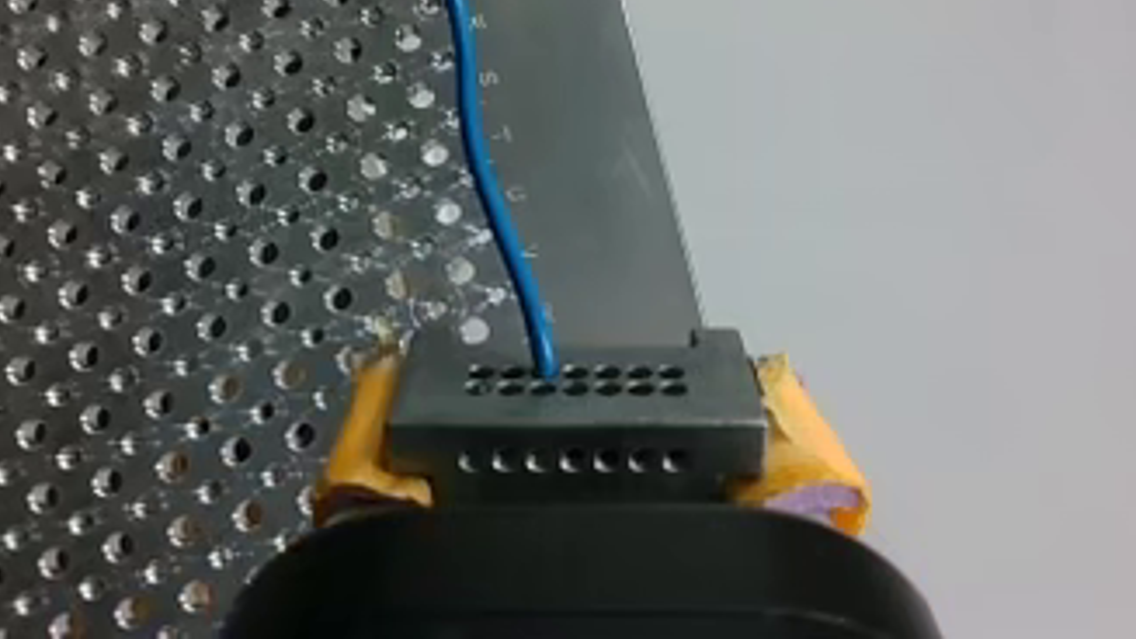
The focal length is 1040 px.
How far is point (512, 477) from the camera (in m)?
0.109
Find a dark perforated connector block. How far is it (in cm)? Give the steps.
Position in the image: (640, 428)
Edges: (390, 416), (762, 416)
Apparent size = 762 − 390 = 372 px
Physical size ≈ 3.9 cm
Depth = focal length × physical size / apparent size = 1040 × 3.9 / 372 = 10.9 cm
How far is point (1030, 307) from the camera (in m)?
0.341
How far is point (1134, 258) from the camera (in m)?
0.343
